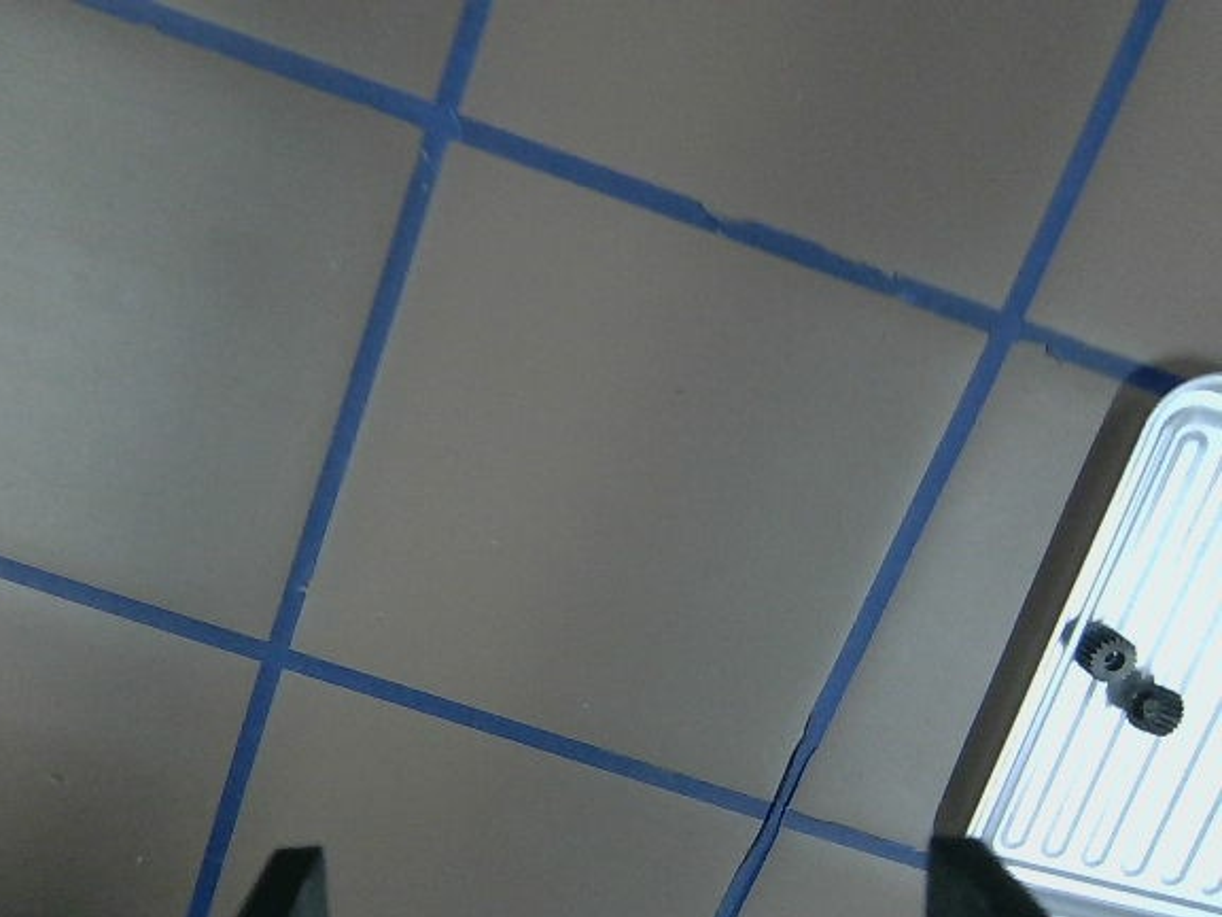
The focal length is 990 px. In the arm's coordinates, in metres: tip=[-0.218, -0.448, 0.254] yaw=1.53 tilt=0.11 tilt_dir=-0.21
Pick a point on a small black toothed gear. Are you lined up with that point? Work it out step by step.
Small black toothed gear: pixel (1106, 652)
Where the gripper would land: (587, 508)
Offset right in the image ≈ 0.221 m
Offset up in the image ≈ -0.065 m
Image right, in the arm's axes = (cos(yaw), sin(yaw)) = (cos(1.53), sin(1.53)) = (0.041, 0.999)
Image up, in the arm's axes = (-sin(yaw), cos(yaw)) = (-0.999, 0.041)
Move = offset right × image right + offset up × image up = 0.221 × (0.041, 0.999) + (-0.065) × (-0.999, 0.041) = (0.074, 0.218) m
Target = tip + move = (-0.218, -0.448) + (0.074, 0.218) = (-0.144, -0.230) m
Length of the move = √(0.074² + 0.218²) = 0.230 m
Lined up (within 0.02 m)? 0.230 ≥ 0.02, so no
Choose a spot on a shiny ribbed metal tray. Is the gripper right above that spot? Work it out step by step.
Shiny ribbed metal tray: pixel (1097, 811)
Where the gripper would land: (587, 508)
Offset right in the image ≈ 0.233 m
Offset up in the image ≈ -0.148 m
Image right, in the arm's axes = (cos(yaw), sin(yaw)) = (cos(1.53), sin(1.53)) = (0.041, 0.999)
Image up, in the arm's axes = (-sin(yaw), cos(yaw)) = (-0.999, 0.041)
Move = offset right × image right + offset up × image up = 0.233 × (0.041, 0.999) + (-0.148) × (-0.999, 0.041) = (0.157, 0.227) m
Target = tip + move = (-0.218, -0.448) + (0.157, 0.227) = (-0.061, -0.221) m
Length of the move = √(0.157² + 0.227²) = 0.276 m
Lined up (within 0.02 m)? 0.276 ≥ 0.02, so no
